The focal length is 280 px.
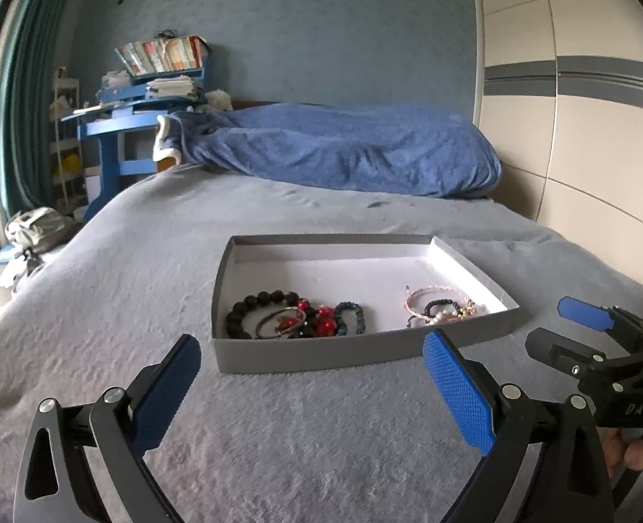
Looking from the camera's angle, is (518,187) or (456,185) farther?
(518,187)

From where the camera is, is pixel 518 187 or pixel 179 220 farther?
pixel 518 187

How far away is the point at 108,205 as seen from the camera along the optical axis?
0.469 metres

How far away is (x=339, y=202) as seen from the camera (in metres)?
0.685

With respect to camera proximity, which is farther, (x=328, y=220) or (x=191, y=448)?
(x=328, y=220)

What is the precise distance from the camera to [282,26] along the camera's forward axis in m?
1.316

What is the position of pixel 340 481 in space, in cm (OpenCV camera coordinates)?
(1.2, 12.4, 12.1)

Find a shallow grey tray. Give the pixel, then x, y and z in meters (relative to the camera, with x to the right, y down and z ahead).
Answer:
(358, 355), at (0.028, 0.070, 0.201)

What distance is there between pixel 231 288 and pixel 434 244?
0.287 m

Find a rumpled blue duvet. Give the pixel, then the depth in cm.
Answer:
(349, 153), 96.4 cm

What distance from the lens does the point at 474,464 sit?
123 millimetres

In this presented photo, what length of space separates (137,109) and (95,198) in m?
0.658

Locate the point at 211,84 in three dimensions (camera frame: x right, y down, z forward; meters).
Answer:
(-0.688, -1.116, 1.395)

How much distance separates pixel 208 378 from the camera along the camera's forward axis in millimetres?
180

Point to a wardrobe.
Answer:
(584,131)

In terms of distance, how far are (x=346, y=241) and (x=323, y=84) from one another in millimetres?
1602

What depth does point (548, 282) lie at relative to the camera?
14.49 inches

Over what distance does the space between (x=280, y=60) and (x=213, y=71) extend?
1.433 feet

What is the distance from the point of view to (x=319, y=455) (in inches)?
5.37

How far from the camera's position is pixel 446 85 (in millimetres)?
1588
